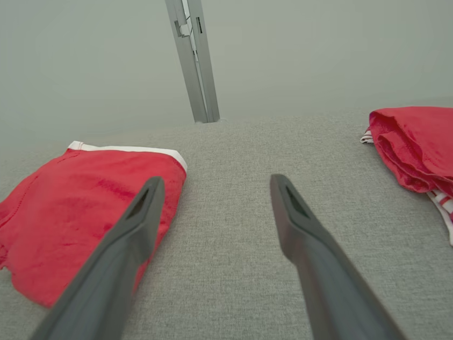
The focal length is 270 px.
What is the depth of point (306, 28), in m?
0.595
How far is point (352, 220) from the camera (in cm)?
21.7
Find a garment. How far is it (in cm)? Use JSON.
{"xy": [48, 224], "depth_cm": 20.5}
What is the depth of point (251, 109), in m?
0.720
